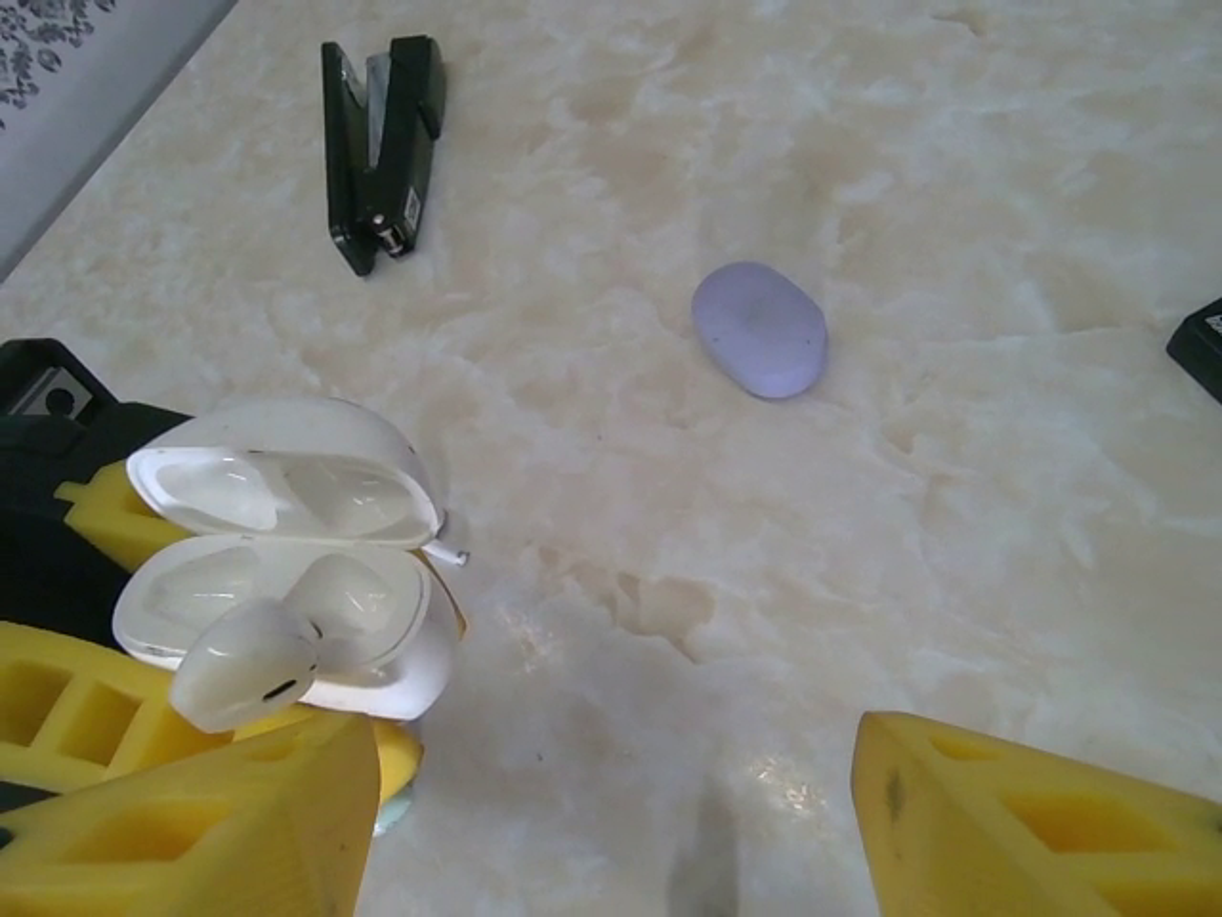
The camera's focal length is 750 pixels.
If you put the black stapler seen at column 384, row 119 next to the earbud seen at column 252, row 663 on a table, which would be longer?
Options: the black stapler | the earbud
the black stapler
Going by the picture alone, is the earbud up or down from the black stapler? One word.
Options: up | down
down
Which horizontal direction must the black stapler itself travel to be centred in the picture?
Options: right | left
right
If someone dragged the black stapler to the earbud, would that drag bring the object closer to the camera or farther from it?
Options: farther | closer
closer
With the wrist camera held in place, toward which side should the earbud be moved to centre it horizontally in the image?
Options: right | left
right
